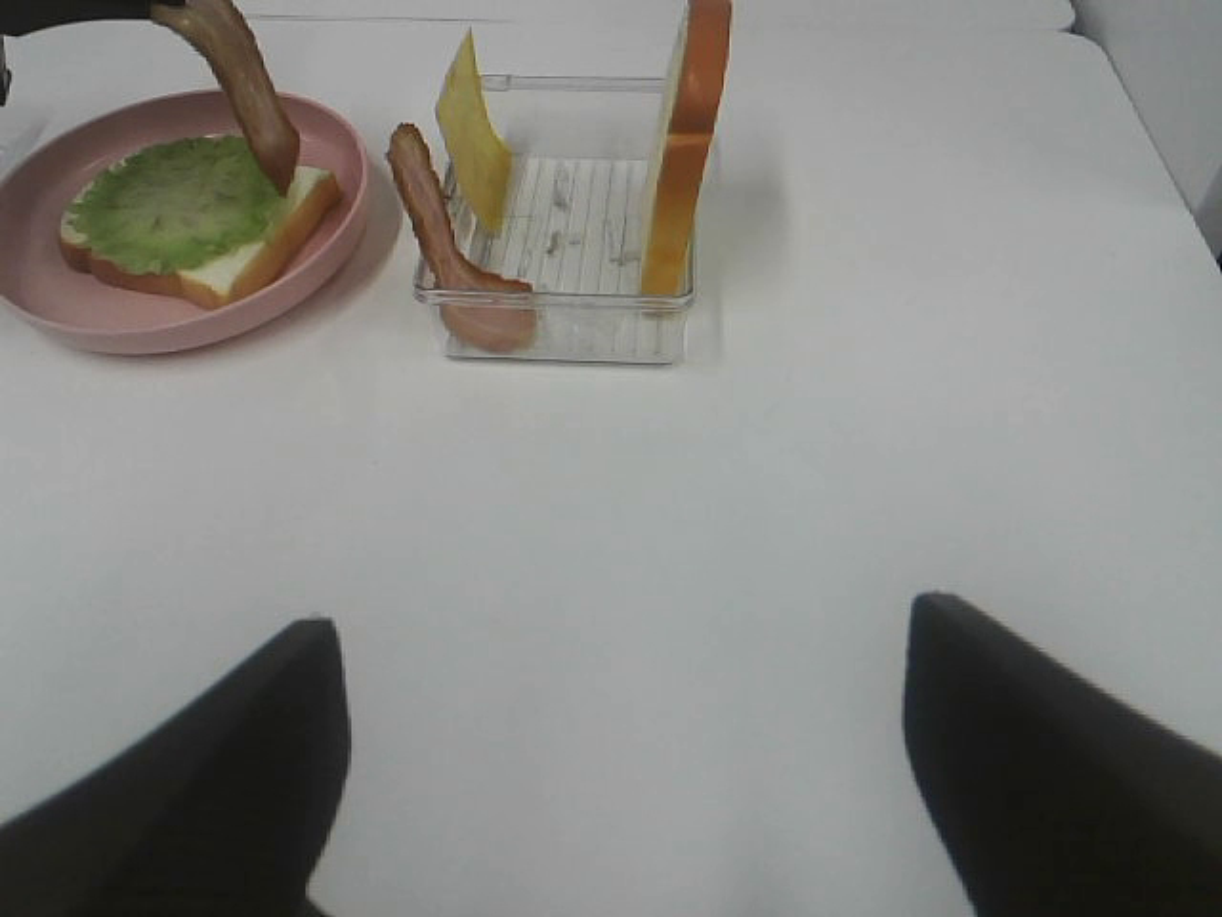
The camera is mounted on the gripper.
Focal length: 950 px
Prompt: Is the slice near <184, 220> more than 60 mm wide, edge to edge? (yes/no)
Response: yes

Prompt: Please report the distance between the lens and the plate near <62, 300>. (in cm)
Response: 50.5 cm

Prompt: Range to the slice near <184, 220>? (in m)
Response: 0.508 m

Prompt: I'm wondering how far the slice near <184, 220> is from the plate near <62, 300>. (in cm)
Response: 7.6 cm

